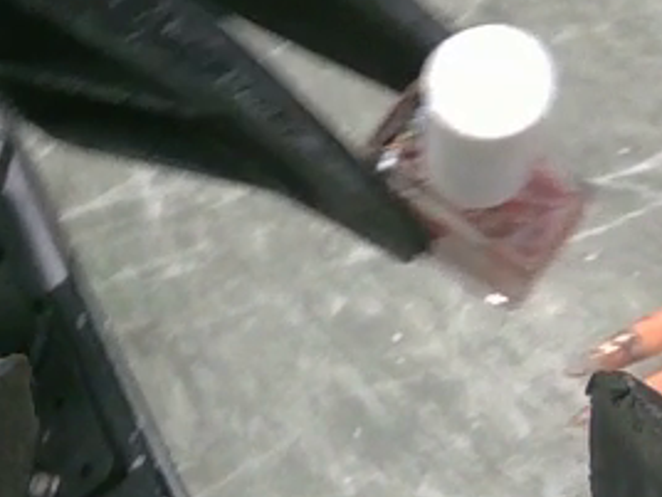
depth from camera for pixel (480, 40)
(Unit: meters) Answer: 0.136
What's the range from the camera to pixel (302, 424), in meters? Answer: 0.470
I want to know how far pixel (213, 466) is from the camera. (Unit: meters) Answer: 0.480
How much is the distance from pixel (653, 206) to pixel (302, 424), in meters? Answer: 0.176
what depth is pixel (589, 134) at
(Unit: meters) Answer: 0.469
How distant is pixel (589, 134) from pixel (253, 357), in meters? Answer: 0.181
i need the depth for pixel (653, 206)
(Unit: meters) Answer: 0.442
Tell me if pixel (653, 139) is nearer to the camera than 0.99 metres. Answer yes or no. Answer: Yes
